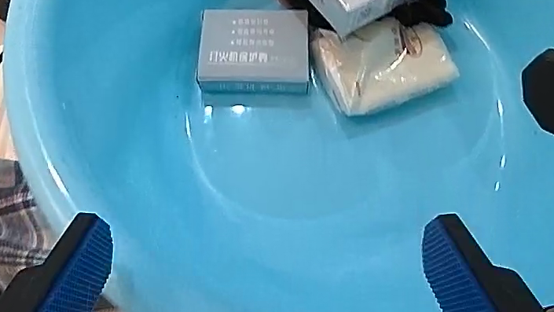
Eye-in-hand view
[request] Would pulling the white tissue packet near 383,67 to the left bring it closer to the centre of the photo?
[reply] yes
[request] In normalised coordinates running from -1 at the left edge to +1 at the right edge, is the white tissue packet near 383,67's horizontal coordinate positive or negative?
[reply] positive
